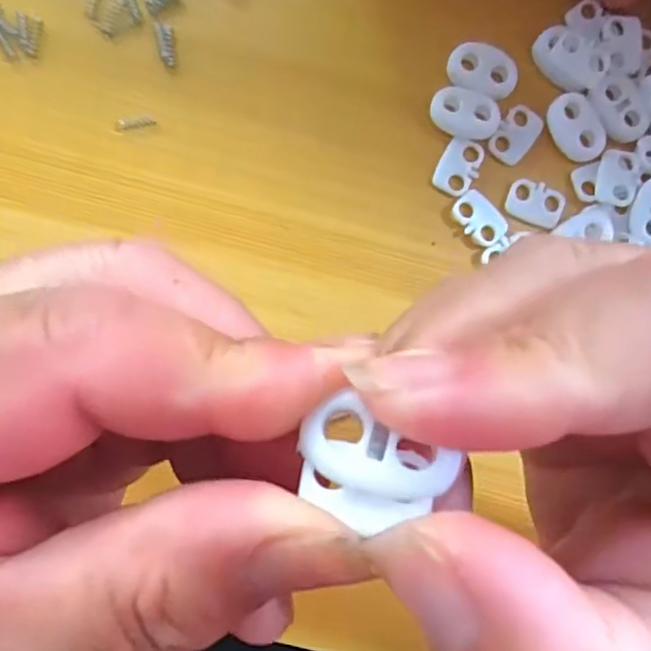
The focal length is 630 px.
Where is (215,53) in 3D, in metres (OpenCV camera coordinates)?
(-0.035, -0.087, 0.203)

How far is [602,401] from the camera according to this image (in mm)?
73

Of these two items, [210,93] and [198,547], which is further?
[210,93]

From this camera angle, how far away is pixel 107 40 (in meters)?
0.202

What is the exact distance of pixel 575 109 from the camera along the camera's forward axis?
202 millimetres

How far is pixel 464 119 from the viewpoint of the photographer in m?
0.201

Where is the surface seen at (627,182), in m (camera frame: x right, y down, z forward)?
(0.096, -0.046, 0.201)

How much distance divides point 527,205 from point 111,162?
135 millimetres

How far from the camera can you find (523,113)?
0.672 feet

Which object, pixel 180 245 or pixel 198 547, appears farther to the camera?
pixel 180 245

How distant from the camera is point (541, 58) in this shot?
0.202 metres

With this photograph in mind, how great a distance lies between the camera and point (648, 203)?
19.8cm

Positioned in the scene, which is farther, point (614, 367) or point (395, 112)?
point (395, 112)

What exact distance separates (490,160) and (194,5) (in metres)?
0.107

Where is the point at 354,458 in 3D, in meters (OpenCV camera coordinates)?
(0.004, 0.018, 0.085)

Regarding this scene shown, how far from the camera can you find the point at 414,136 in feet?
0.674

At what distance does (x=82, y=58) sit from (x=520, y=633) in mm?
204

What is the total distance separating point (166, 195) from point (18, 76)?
60 millimetres

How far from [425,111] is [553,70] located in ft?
0.139

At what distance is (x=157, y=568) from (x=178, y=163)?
151 mm

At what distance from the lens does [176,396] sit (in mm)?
79
